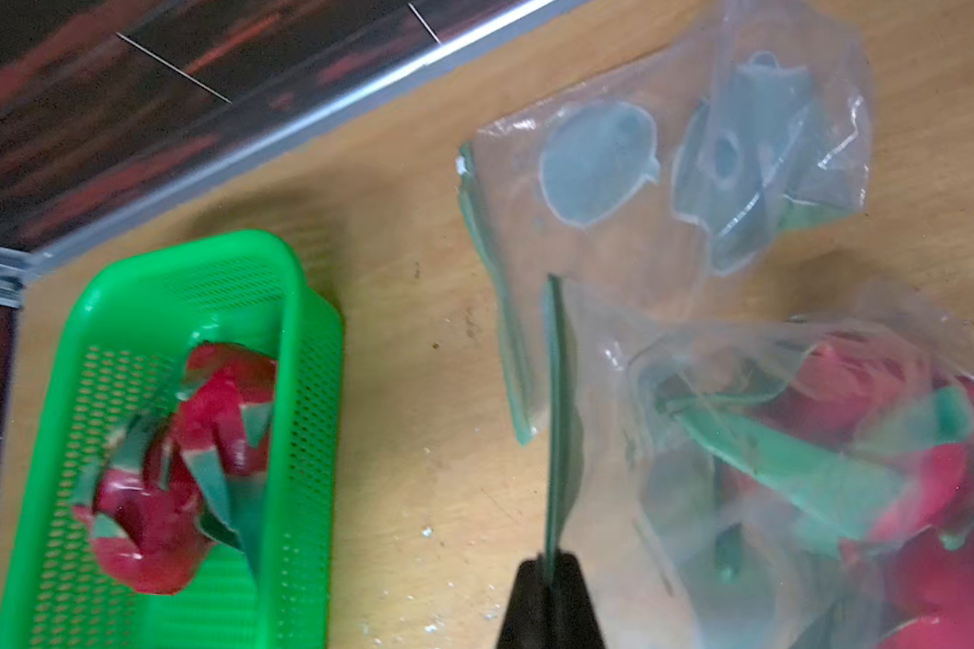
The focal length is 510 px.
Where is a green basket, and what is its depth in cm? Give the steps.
Location: (316, 437)
Edge pixels: (26, 486), (332, 503)
Apparent size = √((332 - 26)² + (503 - 486)²) = 306 px
Actual size ≈ 25.8 cm
Depth = focal length · actual size / apparent size = 510 · 25.8 / 306 = 43.0 cm
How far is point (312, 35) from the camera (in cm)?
49.1
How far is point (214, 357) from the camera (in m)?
0.390
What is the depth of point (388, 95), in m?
0.527
